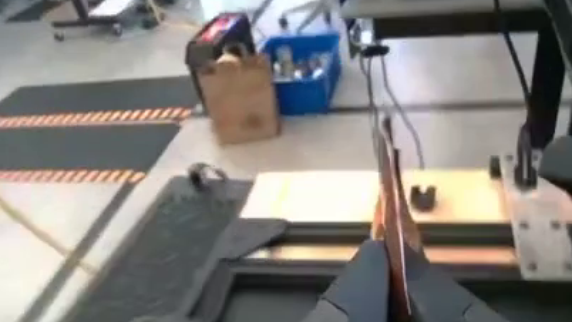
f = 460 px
Need depth of the surface at column 167, row 321 from the camera.
1: 0.40 m
2: 0.81 m
3: 0.10 m
4: 0.20 m
=> 1
what is distance of the surface at column 508, row 140 to the camera
1: 3.17 m
2: 1.32 m
3: 2.04 m
=> 3
Calculate the distance from the surface at column 167, row 321 to the surface at column 508, row 140.
1: 4.02 m
2: 2.01 m
=> 2
Checking: how far is the surface at column 245, row 60 from my camera right now?
1: 20.70 m
2: 2.17 m
3: 9.76 m
4: 4.60 m
=> 2
Pick the farther one: the surface at column 296, row 16 or the surface at column 290, row 278.
1: the surface at column 290, row 278
2: the surface at column 296, row 16
=> 2
Find the depth of the surface at column 47, row 163.
1: 4.21 m
2: 1.51 m
3: 0.90 m
4: 2.52 m
=> 4
Please report the distance between the lens and the surface at column 115, row 89.
1: 8.05 m
2: 3.13 m
3: 5.02 m
4: 1.95 m
=> 2
Please estimate how far the surface at column 47, row 163 lies from the surface at column 245, row 60.
1: 1.19 m
2: 1.82 m
3: 4.25 m
4: 2.78 m
=> 1
